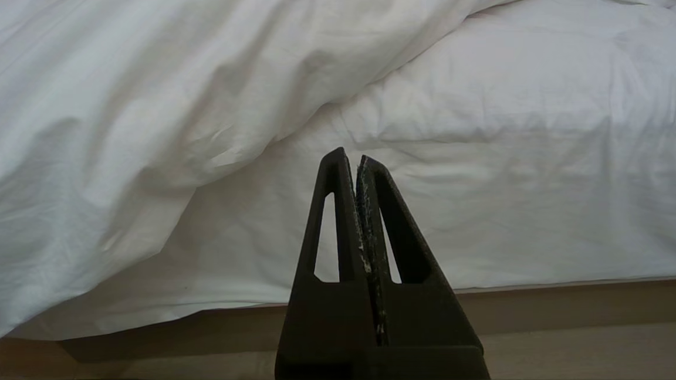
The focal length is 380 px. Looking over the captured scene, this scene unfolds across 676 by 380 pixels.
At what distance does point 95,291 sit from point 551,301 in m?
0.699

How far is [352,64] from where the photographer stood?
0.303 meters

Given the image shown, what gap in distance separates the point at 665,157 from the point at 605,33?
165 millimetres

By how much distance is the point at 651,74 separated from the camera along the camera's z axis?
1.267 feet

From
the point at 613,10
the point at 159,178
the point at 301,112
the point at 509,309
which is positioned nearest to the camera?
the point at 159,178

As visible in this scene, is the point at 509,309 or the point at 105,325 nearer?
the point at 105,325

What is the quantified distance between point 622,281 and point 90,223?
58.7cm

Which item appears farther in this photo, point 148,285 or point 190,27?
point 148,285

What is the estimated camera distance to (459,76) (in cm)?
37.4

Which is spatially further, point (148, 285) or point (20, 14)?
point (148, 285)

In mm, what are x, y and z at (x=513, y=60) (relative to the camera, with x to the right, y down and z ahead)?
(177, -132, 389)

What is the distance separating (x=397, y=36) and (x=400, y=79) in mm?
58

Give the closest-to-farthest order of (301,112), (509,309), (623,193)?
(301,112), (623,193), (509,309)

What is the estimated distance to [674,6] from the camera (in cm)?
53.4

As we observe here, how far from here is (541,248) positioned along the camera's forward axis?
45.6cm

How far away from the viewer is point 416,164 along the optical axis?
38.1 cm

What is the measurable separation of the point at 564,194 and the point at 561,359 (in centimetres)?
49.4

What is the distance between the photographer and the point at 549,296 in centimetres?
65.9

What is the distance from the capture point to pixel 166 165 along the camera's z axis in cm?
25.4

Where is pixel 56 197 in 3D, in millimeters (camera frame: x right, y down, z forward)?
(-174, 4, 228)

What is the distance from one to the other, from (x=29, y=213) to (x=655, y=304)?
3.073 feet

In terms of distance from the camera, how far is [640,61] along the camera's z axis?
0.400 m

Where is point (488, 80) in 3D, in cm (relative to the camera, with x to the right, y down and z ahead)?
(14.6, -10.7, 37.3)
